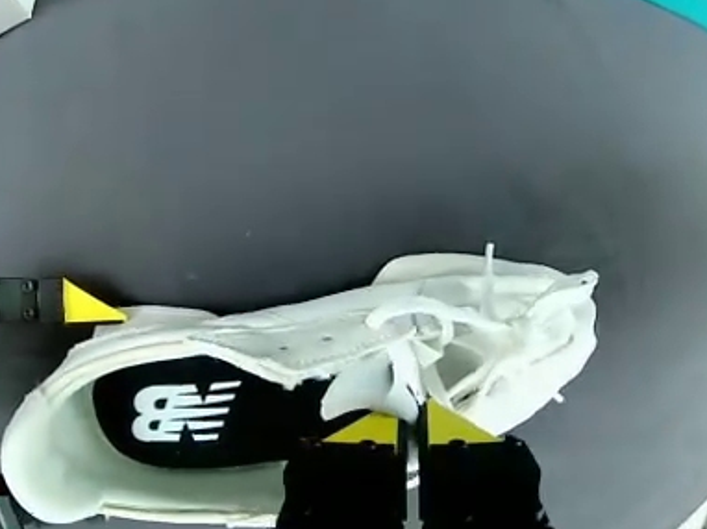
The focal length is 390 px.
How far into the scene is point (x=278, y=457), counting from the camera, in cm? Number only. 17.4
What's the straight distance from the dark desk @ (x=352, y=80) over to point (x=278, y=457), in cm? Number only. 20.4
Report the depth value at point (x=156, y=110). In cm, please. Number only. 18.6
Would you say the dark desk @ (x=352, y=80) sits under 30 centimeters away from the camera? Yes
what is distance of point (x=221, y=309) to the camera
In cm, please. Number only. 20.0
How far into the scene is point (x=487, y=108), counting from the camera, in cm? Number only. 21.8
